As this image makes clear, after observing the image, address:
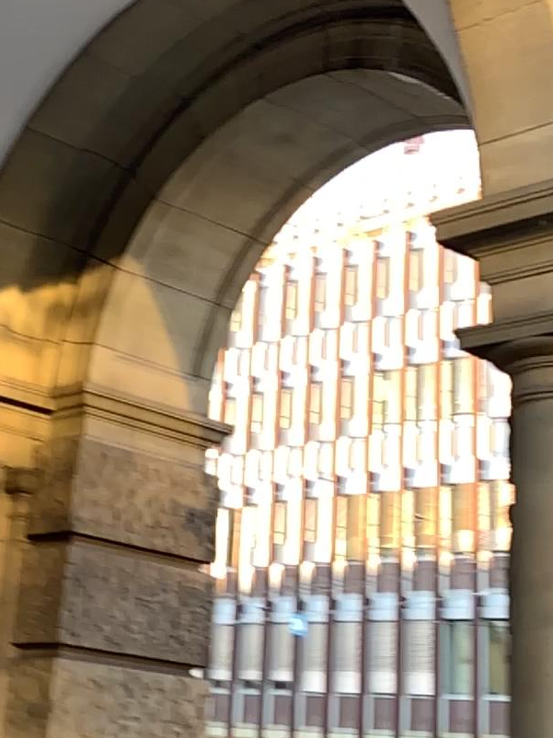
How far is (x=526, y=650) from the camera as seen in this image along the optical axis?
4259 millimetres

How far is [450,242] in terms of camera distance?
4.78m

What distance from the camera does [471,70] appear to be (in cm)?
485

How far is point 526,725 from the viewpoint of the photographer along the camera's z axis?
4.23 m

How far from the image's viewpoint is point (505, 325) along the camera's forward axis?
4591 millimetres
